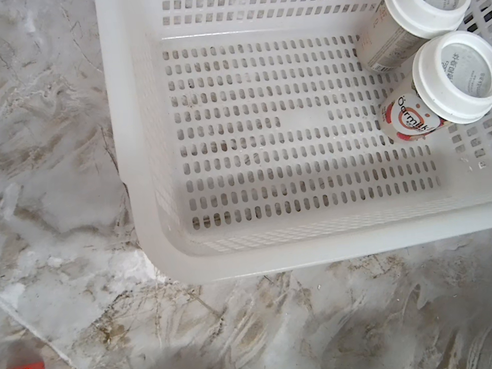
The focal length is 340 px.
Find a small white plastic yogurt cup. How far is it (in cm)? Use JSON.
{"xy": [451, 90], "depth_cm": 25.2}
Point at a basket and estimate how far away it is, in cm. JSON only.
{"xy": [266, 178], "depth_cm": 30.6}
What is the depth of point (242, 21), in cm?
32.2
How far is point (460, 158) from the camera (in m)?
0.316
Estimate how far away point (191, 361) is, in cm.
26.8
